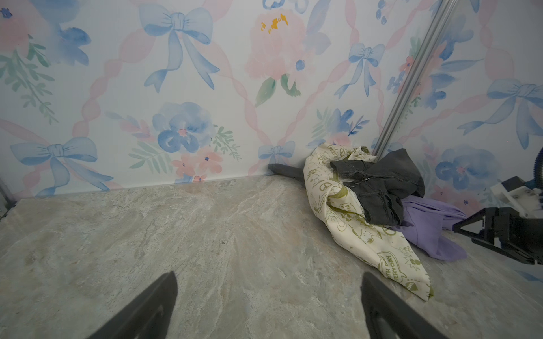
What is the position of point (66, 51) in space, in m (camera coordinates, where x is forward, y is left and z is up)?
(0.365, 0.386, 0.221)

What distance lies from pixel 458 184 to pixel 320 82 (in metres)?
0.559

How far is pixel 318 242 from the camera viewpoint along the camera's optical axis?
0.458 metres

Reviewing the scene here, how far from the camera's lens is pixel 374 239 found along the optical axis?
1.401 ft

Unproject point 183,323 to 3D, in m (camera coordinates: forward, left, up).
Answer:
(0.292, 0.129, -0.216)

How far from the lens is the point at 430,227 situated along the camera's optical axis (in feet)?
1.623

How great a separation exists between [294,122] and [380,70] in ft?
1.159

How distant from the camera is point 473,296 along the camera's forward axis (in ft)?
1.336

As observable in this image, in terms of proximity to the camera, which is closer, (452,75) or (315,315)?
(315,315)

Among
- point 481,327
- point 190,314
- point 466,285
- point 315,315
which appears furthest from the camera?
point 466,285

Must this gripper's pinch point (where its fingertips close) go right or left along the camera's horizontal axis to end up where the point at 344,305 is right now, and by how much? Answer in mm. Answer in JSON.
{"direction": "right", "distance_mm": 143}

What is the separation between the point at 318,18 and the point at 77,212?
0.738 m

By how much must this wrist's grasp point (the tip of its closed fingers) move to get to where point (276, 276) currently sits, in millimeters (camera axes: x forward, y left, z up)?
(281, -18, -138)

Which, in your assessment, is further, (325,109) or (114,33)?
(325,109)

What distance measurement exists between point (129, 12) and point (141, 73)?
10.2 centimetres

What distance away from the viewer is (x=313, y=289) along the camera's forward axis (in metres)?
0.367

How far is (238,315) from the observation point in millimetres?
312

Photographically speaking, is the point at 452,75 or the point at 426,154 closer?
the point at 452,75

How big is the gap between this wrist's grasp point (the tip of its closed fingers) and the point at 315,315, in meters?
0.308

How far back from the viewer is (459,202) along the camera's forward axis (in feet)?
2.078

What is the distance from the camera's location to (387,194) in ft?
1.656

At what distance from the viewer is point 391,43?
62.7 centimetres

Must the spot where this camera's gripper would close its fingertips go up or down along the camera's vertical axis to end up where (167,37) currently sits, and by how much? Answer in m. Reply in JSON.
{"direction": "up", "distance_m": 0.327}

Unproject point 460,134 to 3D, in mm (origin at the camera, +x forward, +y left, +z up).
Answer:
(619, -630, 120)

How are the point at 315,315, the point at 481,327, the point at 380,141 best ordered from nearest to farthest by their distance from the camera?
the point at 315,315 < the point at 481,327 < the point at 380,141

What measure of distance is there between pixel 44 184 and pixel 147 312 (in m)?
0.624

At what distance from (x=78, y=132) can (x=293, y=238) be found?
548 millimetres
